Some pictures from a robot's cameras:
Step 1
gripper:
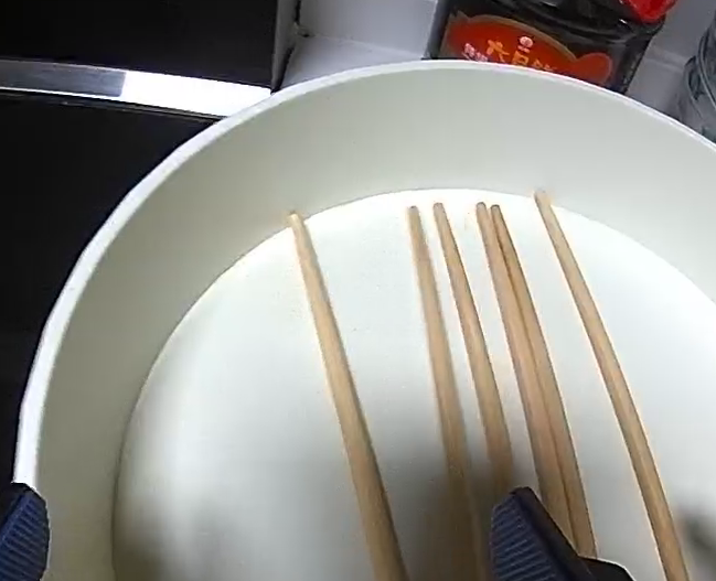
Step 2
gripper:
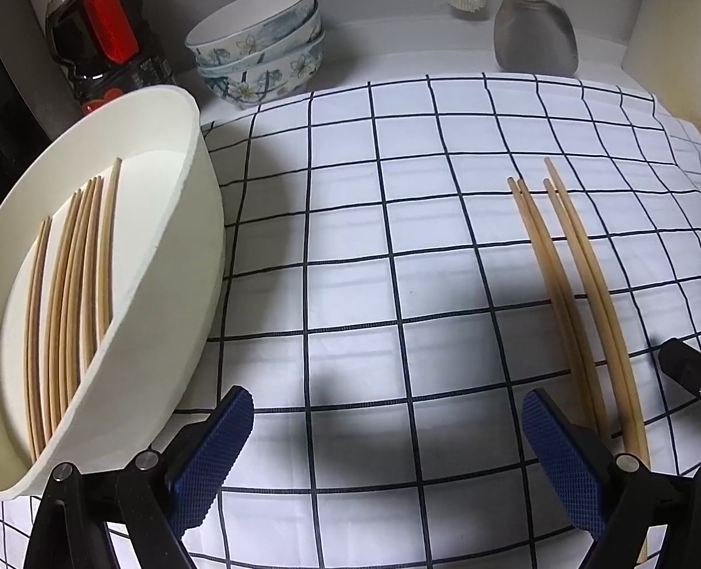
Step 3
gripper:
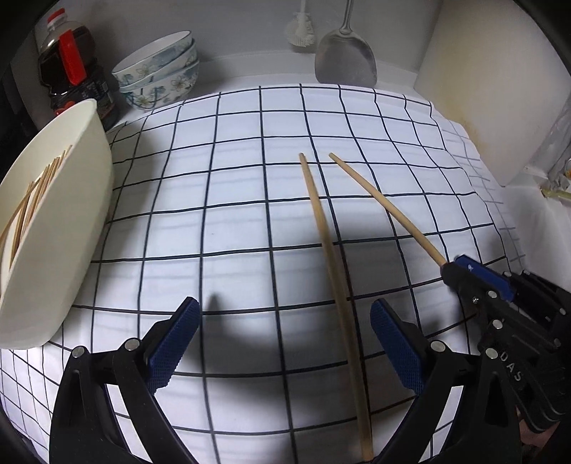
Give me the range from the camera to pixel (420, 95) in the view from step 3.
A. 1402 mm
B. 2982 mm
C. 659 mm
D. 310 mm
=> D.
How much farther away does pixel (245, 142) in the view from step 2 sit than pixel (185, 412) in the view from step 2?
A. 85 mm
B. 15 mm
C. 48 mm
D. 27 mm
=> A.
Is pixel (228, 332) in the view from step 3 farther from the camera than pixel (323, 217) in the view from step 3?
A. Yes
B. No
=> B.
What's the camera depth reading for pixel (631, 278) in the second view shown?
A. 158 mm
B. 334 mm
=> A.
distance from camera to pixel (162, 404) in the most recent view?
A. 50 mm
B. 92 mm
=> B.
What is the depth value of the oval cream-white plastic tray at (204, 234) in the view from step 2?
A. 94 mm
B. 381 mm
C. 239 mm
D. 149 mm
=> D.
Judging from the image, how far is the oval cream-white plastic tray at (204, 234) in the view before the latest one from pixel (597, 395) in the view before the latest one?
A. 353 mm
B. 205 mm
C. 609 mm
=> B.
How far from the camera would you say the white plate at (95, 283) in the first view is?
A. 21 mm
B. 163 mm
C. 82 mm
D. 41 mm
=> B.
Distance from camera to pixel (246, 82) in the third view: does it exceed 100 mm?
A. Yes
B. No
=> A.
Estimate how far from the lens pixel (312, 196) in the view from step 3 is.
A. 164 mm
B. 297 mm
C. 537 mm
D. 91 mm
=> A.
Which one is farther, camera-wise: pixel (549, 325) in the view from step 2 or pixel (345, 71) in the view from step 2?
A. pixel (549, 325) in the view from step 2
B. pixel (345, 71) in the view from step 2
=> B.
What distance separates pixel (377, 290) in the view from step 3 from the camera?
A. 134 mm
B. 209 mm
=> A.
